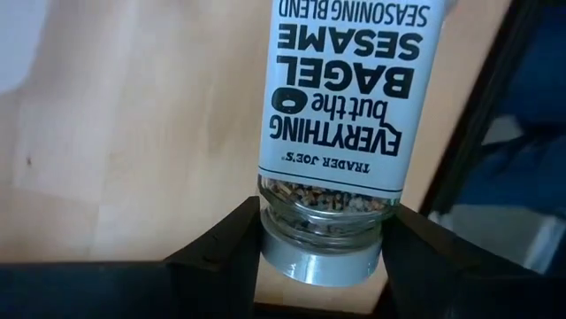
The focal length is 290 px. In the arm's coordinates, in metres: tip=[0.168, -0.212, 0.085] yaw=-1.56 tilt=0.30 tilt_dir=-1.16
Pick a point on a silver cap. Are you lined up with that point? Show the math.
Silver cap: pixel (320, 264)
Going straight down, the gripper lands at: (312, 212)
Offset right in the image ≈ -0.006 m (as if seen from straight overhead; perspective puts the point's pixel right of the landing spot)
Offset up in the image ≈ -0.006 m
Image right, in the arm's axes = (cos(yaw), sin(yaw)) = (cos(-1.56), sin(-1.56)) = (0.011, -1.000)
Image up, in the arm's axes = (-sin(yaw), cos(yaw)) = (1.000, 0.011)
Move = offset right * image right + offset up * image up = -0.006 * (0.011, -1.000) + (-0.006) * (1.000, 0.011) = (-0.006, 0.006) m
Target = tip + move = (0.168, -0.212) + (-0.006, 0.006) = (0.162, -0.206) m
Length of the move = sqrt((-0.006)^2 + 0.006^2) = 0.008 m
Lined up (within 0.02 m)? 0.008 < 0.02, so yes
